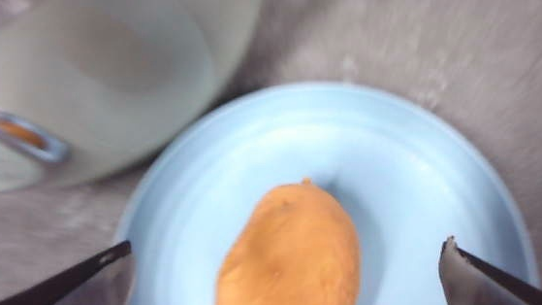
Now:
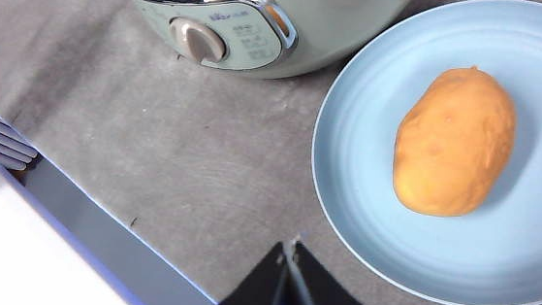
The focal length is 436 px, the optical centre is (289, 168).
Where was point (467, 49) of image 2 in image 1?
[301, 140]
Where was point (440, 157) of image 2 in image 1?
out of view
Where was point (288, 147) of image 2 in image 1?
hidden
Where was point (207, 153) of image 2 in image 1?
out of view
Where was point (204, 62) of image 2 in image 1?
out of view
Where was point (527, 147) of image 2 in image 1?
[378, 267]
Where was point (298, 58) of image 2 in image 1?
[78, 168]
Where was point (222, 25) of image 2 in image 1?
out of view
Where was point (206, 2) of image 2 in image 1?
out of view
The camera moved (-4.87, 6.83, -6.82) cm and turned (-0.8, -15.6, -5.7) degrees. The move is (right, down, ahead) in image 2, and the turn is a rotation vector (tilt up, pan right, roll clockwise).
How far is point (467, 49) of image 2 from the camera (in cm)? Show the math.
Same point in image 1: (301, 140)
Lens distortion: small
With the camera's turn undone = (301, 140) rotated by (0.8, 15.6, 5.7) degrees = (427, 140)
Shift in y = 140 - 49 = 91 px
Pixels from centre = 140 - 168 = -28 px
Depth = (focal length * move down - pixels from centre * move ahead) / shift = (436 * 6.83 - (-28) * (-6.82)) / 91 = (2977.88 - 190.96) / 91 = 2786.92 / 91 = 30.6 cm
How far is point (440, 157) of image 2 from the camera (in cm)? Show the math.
Same point in image 1: out of view, so can't triangulate
Depth by eye ~ 23.5 cm
